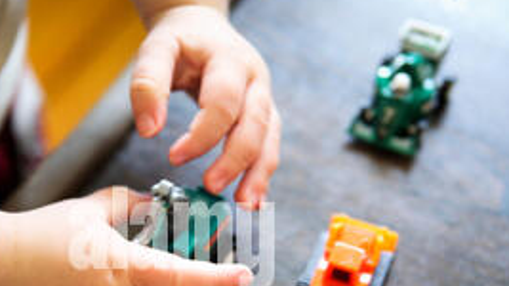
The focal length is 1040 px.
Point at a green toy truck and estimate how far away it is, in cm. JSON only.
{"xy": [407, 90], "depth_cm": 52.8}
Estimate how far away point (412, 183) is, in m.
0.527
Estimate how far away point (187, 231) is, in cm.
47.3
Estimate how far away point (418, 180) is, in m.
0.528
